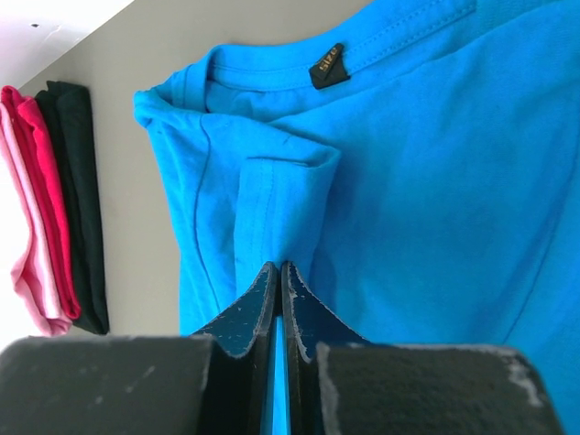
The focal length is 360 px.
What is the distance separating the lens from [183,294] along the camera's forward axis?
0.241 m

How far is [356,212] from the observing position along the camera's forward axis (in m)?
0.159

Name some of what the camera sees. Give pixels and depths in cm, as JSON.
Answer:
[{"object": "blue cloth", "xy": [272, 209], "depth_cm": 16.6}, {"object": "collar label", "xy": [328, 65], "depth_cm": 15.9}]

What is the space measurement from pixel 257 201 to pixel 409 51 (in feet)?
0.302

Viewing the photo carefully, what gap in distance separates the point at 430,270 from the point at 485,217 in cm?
2.9

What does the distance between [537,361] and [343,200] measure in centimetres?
9.2

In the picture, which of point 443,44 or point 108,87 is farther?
point 108,87

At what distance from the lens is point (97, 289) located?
1.131 ft

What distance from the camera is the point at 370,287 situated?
0.158m

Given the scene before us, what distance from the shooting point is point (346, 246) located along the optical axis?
0.536 ft

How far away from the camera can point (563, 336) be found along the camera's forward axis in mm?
111

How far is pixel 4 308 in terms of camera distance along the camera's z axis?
1.096ft

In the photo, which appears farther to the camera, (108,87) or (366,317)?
(108,87)

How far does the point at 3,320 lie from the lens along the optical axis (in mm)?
344

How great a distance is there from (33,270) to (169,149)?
0.226 m

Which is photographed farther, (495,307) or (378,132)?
(378,132)

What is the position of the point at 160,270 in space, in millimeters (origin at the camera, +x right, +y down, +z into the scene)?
(-100, 41, 277)

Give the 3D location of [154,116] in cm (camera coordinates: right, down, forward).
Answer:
(-7.5, -5.6, 19.7)
